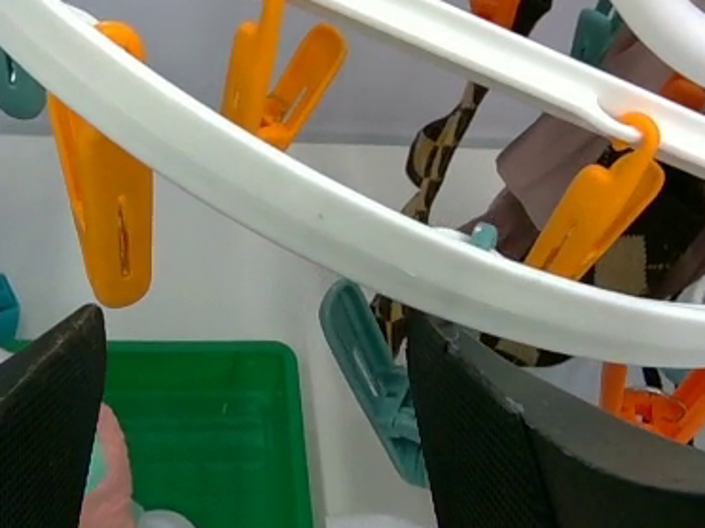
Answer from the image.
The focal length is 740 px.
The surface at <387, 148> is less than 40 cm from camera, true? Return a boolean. False
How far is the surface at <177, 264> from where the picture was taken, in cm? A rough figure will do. 70 cm
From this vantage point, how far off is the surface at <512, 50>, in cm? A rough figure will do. 20 cm
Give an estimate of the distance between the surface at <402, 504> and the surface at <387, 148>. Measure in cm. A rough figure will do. 41 cm
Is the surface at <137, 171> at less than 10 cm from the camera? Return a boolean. False
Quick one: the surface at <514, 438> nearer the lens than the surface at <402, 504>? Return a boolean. True
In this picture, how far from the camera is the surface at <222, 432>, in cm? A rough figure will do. 61 cm
